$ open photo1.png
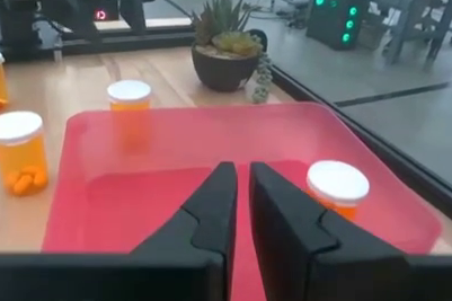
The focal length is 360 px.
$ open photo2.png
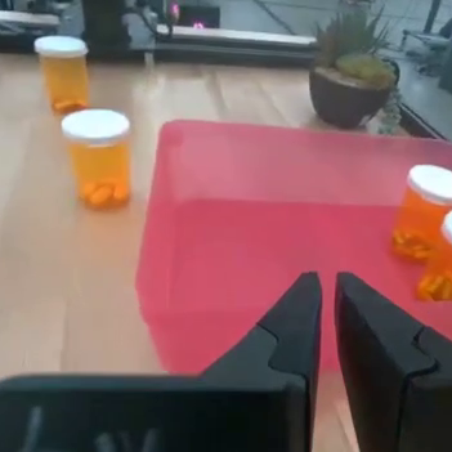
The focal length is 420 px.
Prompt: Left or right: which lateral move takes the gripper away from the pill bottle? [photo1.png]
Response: right

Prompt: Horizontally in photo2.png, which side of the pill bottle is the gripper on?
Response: right

